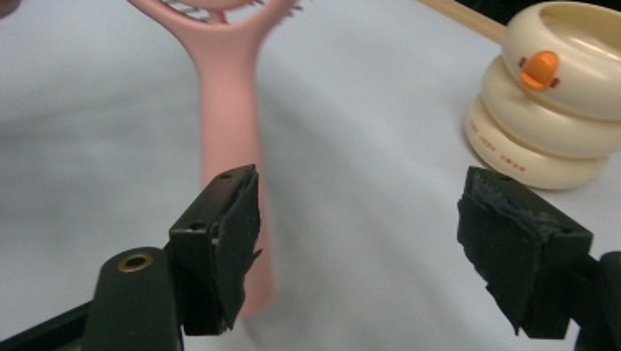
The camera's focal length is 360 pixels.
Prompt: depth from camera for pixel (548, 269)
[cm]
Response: It's 6.8 centimeters away.

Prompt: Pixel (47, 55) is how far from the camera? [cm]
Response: Pixel (47, 55) sits about 31.7 centimeters away.

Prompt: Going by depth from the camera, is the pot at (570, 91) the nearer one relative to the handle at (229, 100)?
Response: No

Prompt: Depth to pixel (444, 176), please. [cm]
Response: 25.7 centimeters or so.

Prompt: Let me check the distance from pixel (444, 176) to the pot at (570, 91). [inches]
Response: About 3.6 inches, straight-line.

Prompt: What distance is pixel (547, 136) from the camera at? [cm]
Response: The camera is 21.7 centimeters from pixel (547, 136).

